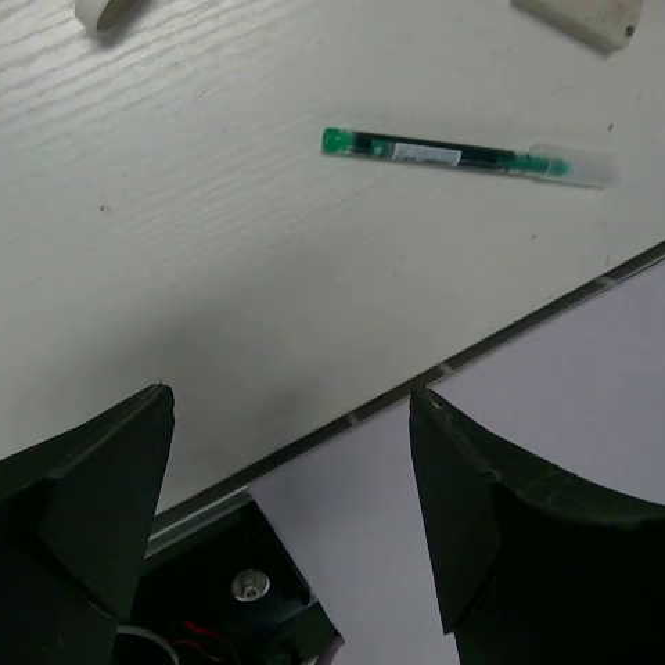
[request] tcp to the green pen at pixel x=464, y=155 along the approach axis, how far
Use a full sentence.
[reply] In the gripper's forward direction, the gap from the tips to the green pen at pixel x=464, y=155 measures 0.125 m.
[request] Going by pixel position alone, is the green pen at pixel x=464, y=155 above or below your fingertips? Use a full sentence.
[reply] In the frame, the green pen at pixel x=464, y=155 is above the fingertips.
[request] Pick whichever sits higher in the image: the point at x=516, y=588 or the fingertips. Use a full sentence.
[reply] The fingertips are higher in the image.
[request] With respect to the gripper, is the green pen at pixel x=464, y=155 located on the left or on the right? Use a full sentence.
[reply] To center on the green pen at pixel x=464, y=155, the arm must translate right.
